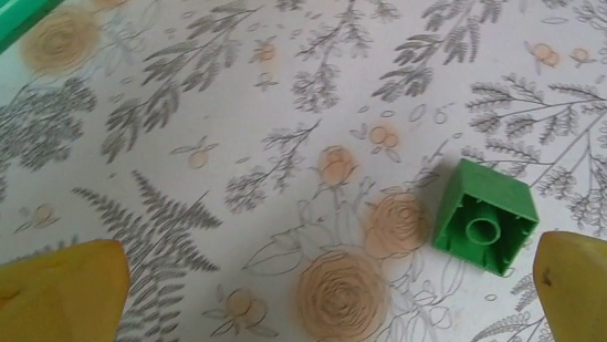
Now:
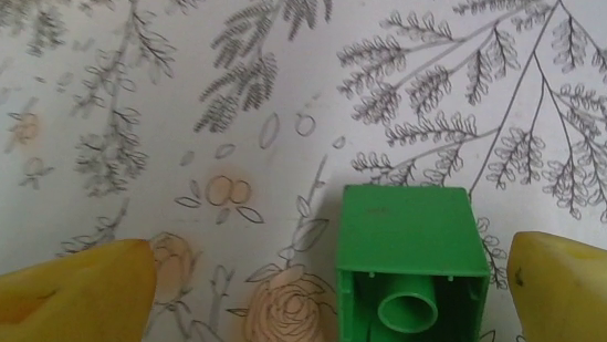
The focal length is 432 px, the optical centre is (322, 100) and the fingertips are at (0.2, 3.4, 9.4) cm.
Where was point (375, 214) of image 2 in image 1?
[479, 177]
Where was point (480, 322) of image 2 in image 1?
[520, 249]
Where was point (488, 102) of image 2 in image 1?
[551, 146]
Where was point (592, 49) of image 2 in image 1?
out of view
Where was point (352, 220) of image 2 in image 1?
[468, 174]
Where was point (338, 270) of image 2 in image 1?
[460, 193]
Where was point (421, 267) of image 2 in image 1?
[504, 206]
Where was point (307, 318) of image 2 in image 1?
[411, 223]
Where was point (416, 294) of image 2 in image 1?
[492, 222]
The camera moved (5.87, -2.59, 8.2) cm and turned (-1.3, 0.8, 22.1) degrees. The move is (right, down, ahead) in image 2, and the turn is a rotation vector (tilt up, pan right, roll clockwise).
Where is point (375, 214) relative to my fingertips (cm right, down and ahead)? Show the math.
In image 1: (479, 177)
Lens distortion: small
Without the rotation = (479, 177) rotated by (1.3, -0.8, -22.1) degrees = (487, 104)
Disparity in x = 487 - 375 = 112 px
Pixels from centre = 487 - 322 = 165 px
Depth = (focal length * move right - pixels from centre * move ahead) / disparity = (432 * 5.87 - 165 * 8.2) / 112 = (2535.84 - 1353) / 112 = 1182.84 / 112 = 10.6 cm
Right of the camera = (x - centre x) * depth / focal length = (375 - 322) * 10.6 / 432 = 1.3 cm
Down from the camera = (y - centre y) * depth / focal length = (214 - 100) * 10.6 / 432 = 2.8 cm
Offset = (right, down, depth) - fingertips = (1.3, 2.8, 10.6) - (0.2, 3.4, 9.4) = (1.1, -0.6, 1.2) cm
If I closed now, would that point be between the fingertips? maybe
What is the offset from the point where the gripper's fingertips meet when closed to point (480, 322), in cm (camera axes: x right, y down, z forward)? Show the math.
In image 1: (520, 249)
Lens distortion: small
Without the rotation = (520, 249) rotated by (1.3, -0.8, -22.1) degrees = (551, 154)
Disparity in y = 154 - 322 = -168 px
Pixels from centre = 154 - 100 = 54 px
Depth = (focal length * move down - pixels from centre * move ahead) / disparity = (432 * (-2.59) - 54 * 8.2) / (-168) = (-1118.88 - 442.8) / (-168) = -1561.68 / (-168) = 9.3 cm
Right of the camera = (x - centre x) * depth / focal length = (480 - 322) * 9.3 / 432 = 3.4 cm
Down from the camera = (y - centre y) * depth / focal length = (322 - 100) * 9.3 / 432 = 4.8 cm
Offset = (right, down, depth) - fingertips = (3.4, 4.8, 9.3) - (0.2, 3.4, 9.4) = (3.2, 1.4, -0.1) cm
If I closed now, would that point be between the fingertips? maybe
